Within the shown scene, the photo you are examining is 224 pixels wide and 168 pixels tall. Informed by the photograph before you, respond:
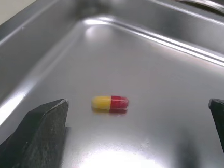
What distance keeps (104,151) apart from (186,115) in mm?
53

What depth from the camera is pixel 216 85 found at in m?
0.140

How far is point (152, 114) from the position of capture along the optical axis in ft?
0.390

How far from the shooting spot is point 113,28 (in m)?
0.170

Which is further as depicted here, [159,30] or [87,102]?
[159,30]

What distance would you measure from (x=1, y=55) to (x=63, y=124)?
5.4 cm

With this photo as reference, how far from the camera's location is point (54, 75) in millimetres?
132

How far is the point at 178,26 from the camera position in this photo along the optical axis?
16.0 centimetres

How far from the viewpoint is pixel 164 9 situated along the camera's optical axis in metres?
0.162

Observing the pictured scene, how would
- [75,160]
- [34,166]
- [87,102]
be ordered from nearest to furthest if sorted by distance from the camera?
[34,166] → [75,160] → [87,102]

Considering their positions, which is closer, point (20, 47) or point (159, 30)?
point (20, 47)

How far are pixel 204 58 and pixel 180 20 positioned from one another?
0.115ft

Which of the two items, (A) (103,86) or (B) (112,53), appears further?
(B) (112,53)

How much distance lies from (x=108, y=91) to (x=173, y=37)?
0.076m

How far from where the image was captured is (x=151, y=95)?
5.05 inches

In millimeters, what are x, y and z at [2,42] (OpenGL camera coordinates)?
(-59, 23, -113)

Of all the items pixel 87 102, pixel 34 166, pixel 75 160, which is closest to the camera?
pixel 34 166

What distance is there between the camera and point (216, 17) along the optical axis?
154mm

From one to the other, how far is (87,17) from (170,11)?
0.219ft

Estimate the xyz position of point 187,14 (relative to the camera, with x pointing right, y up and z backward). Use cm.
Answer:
(5.9, 5.5, -15.7)

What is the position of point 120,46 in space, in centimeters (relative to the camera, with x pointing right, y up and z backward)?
(0.7, 2.8, -15.7)

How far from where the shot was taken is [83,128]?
0.359 ft

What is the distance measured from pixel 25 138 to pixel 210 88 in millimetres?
121
